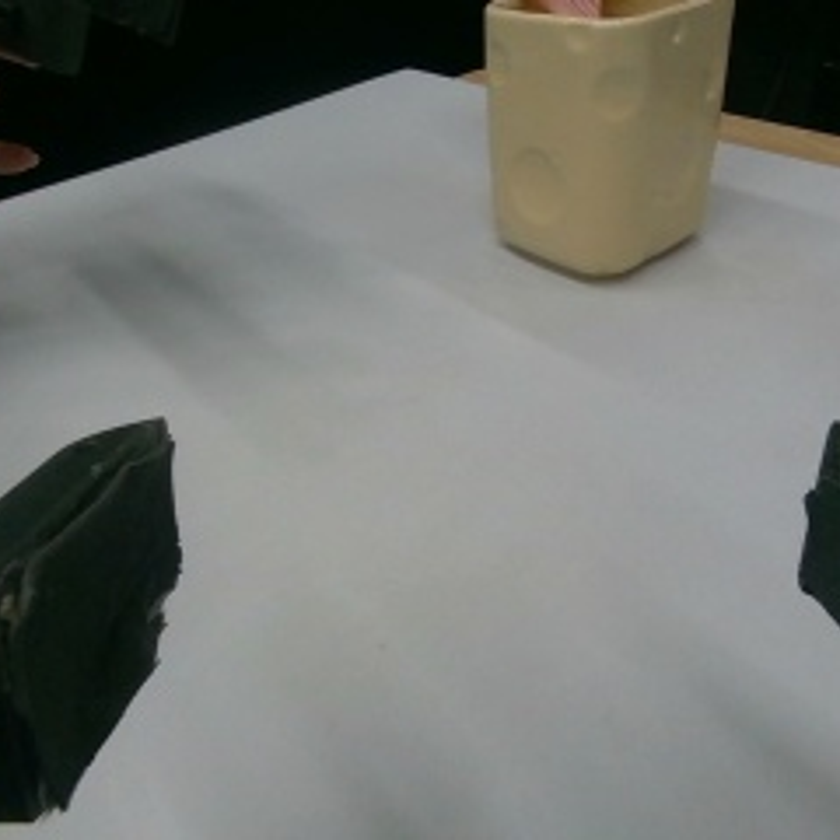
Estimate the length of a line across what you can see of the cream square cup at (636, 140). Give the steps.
Real size: about 9.7 cm
Edge pixels: (491, 140), (715, 140)
Size in pixels = 715 - 491 = 224 px
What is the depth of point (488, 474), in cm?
25.6
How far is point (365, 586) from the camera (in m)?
0.23
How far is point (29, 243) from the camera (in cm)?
45.2
